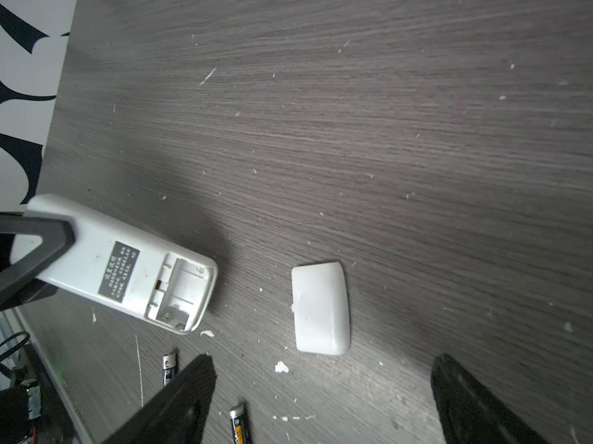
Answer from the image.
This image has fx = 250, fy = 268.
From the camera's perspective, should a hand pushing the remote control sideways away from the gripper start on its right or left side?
Right.
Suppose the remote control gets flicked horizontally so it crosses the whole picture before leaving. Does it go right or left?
Right.
